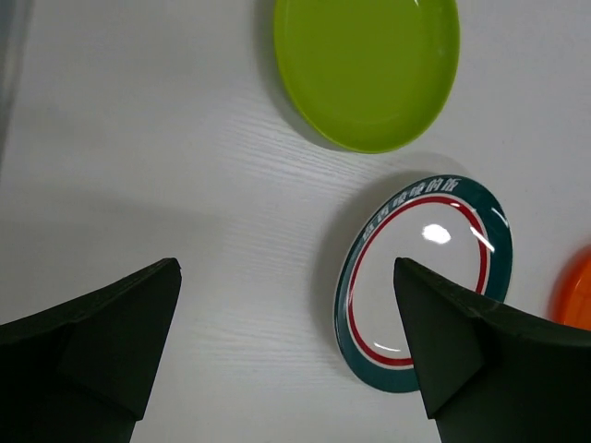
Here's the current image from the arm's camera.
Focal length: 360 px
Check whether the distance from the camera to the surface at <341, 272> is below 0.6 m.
Yes.
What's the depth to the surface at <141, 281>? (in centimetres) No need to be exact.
12 cm.
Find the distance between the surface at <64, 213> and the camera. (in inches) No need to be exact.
8 in.
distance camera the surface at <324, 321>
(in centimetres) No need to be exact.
29 cm.
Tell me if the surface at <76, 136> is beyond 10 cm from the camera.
Yes.
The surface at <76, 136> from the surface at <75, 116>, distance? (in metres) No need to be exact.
0.01 m.
